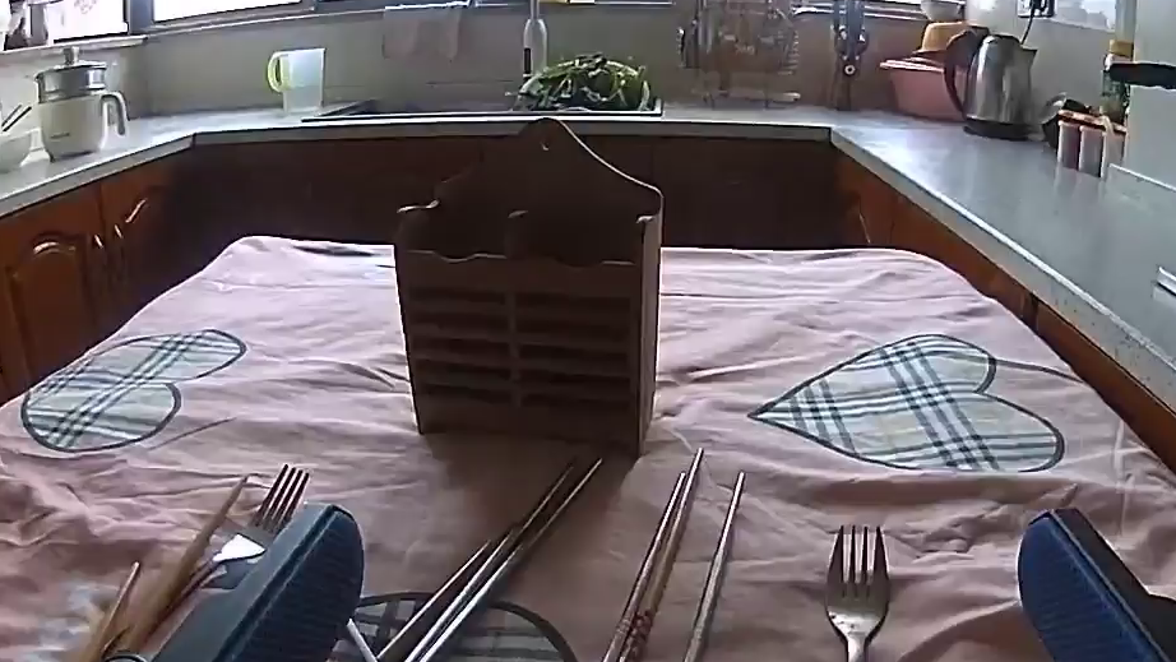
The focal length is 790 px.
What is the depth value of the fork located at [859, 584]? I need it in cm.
About 33 cm.
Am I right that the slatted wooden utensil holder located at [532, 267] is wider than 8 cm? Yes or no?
Yes.
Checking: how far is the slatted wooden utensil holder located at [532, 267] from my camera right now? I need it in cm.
About 42 cm.
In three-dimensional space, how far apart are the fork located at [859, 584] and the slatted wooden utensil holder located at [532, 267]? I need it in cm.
About 23 cm.
